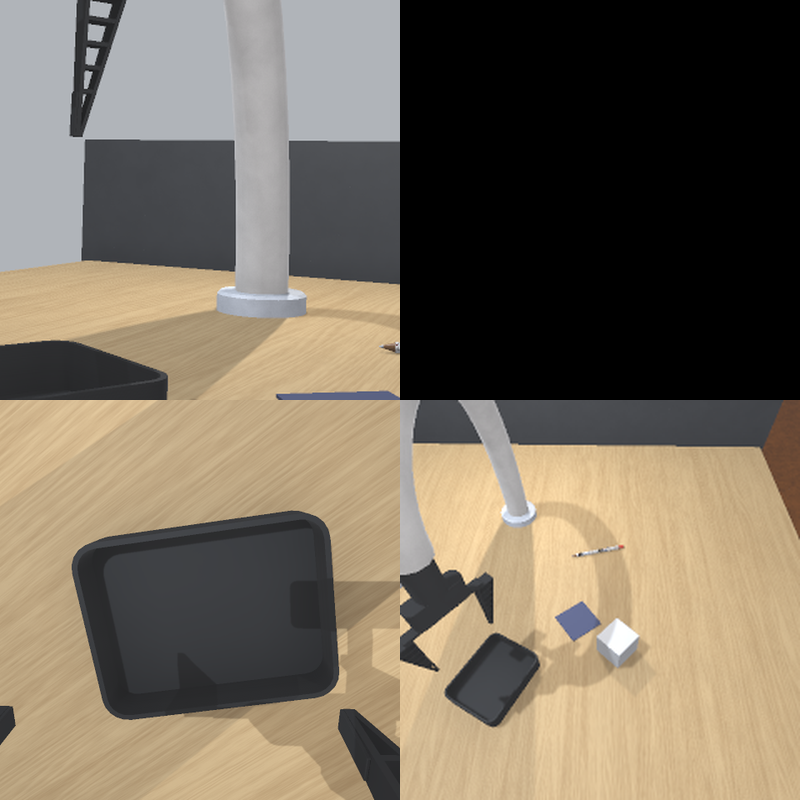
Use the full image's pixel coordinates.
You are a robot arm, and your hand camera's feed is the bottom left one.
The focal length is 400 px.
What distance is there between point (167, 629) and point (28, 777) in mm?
164

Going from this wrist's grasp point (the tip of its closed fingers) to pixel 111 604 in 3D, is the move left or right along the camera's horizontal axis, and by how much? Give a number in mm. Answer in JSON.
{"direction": "left", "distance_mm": 51}

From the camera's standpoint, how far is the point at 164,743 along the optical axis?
299mm

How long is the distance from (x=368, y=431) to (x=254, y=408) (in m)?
0.07

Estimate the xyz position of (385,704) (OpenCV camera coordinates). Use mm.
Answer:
(132, 74, 281)

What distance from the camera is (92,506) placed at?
0.838 ft

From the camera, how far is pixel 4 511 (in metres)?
0.26

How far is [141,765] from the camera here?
30.4cm

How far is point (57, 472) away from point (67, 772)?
217 millimetres

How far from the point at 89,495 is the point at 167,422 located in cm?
6.5

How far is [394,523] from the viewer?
0.815ft

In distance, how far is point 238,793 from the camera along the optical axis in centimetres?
30.7

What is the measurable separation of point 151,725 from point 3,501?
0.18 meters

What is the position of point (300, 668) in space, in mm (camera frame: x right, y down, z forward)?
(69, 47, 274)

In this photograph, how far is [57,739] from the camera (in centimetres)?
30.2

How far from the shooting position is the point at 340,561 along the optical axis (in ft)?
0.84

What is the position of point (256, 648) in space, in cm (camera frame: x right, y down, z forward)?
(3.9, 3.3, 27.2)

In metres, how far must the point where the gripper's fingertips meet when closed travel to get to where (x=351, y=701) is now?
0.20

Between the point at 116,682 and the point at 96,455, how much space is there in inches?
5.79

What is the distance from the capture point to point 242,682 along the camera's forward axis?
0.907ft
